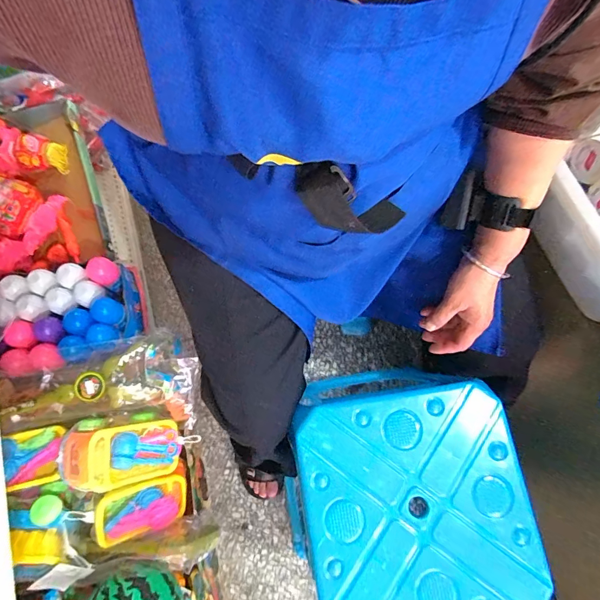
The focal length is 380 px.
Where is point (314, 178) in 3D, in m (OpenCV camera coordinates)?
(0.011, -0.091, 0.287)

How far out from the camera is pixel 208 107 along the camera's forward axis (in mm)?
198

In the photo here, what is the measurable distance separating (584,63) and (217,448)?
950 mm

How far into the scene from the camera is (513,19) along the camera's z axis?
0.197 metres

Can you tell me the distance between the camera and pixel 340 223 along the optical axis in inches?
11.68

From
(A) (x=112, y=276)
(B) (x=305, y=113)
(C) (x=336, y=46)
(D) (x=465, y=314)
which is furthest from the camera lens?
(A) (x=112, y=276)

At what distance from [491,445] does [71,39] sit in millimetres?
576

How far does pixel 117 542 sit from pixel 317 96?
0.755 meters

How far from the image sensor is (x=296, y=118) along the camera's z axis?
20.6cm

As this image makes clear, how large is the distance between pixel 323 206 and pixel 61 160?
858mm

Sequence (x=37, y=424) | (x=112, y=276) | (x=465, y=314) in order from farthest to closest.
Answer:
(x=112, y=276)
(x=37, y=424)
(x=465, y=314)

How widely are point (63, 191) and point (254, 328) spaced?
0.721m

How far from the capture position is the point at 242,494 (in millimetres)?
916

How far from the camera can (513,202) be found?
40.6 cm

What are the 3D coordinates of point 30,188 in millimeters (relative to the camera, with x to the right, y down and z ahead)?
(-566, -235, 801)

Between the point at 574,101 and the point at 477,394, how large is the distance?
35.1 centimetres

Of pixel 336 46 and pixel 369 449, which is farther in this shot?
pixel 369 449

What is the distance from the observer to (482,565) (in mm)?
465

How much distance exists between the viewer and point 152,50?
17.2 cm

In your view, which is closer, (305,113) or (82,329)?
(305,113)

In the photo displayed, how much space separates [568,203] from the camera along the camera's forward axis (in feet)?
1.585

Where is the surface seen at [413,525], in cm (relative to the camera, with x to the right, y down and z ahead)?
(14.4, 28.5, 48.2)

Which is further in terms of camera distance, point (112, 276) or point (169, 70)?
point (112, 276)
